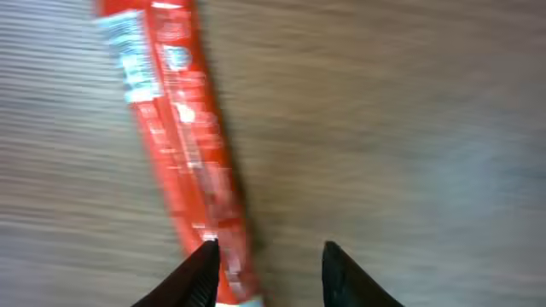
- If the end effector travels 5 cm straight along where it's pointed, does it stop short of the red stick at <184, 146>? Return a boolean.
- False
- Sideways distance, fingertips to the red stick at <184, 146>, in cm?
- 3.3 cm left.
